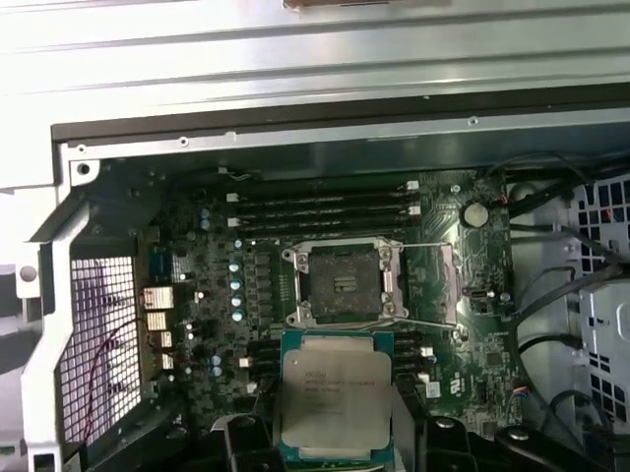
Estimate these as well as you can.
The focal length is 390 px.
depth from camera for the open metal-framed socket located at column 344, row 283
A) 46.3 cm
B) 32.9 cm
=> B)
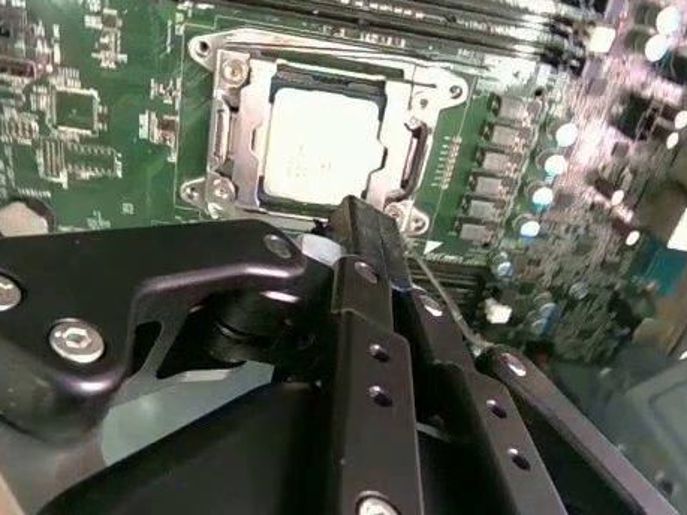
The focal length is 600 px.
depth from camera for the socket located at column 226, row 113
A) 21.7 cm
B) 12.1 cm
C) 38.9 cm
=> A)
